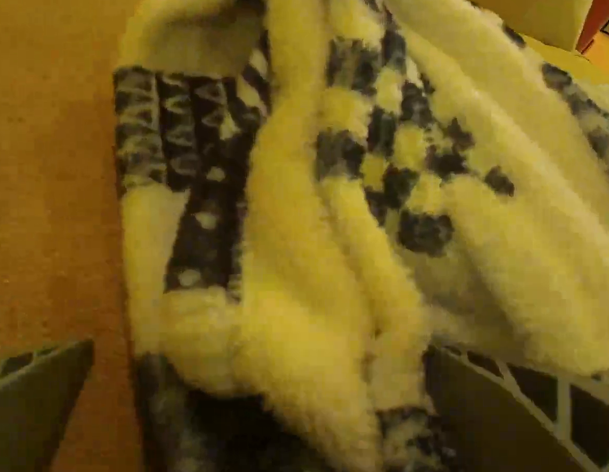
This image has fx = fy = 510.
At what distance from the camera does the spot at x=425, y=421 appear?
The spot at x=425, y=421 has a depth from the camera of 9 centimetres.
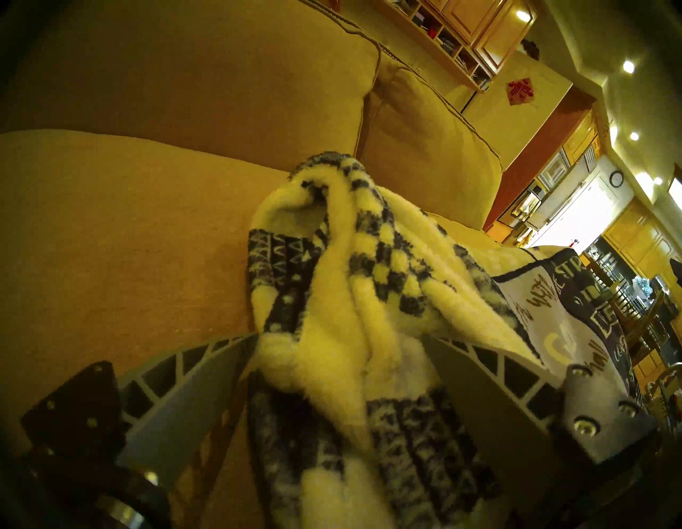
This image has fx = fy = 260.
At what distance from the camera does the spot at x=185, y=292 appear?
The spot at x=185, y=292 has a depth from the camera of 14 centimetres.
